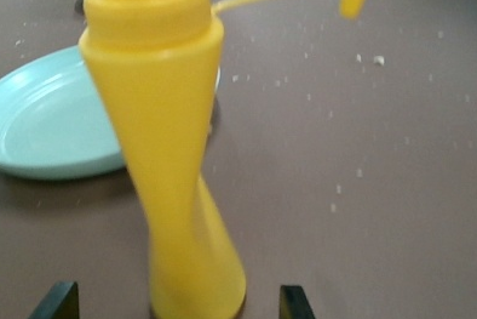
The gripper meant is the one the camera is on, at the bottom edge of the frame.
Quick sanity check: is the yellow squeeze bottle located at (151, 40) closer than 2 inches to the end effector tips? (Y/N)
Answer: N
